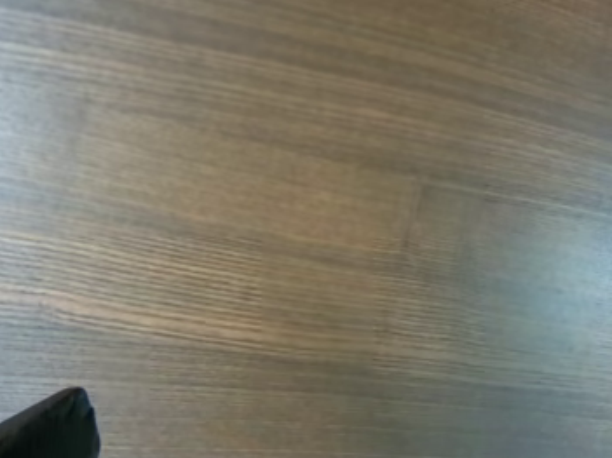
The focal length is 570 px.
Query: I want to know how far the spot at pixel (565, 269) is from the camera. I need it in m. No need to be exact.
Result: 0.32 metres from the camera.
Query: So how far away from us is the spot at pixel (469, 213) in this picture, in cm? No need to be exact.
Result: Its depth is about 30 centimetres.
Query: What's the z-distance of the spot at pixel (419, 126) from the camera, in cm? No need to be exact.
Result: 29 centimetres from the camera.
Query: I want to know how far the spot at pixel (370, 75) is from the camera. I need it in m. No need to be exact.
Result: I'd say 0.28 metres.
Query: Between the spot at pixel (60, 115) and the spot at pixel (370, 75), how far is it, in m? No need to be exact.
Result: roughly 0.14 metres
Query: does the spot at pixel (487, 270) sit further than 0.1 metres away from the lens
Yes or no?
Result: Yes.
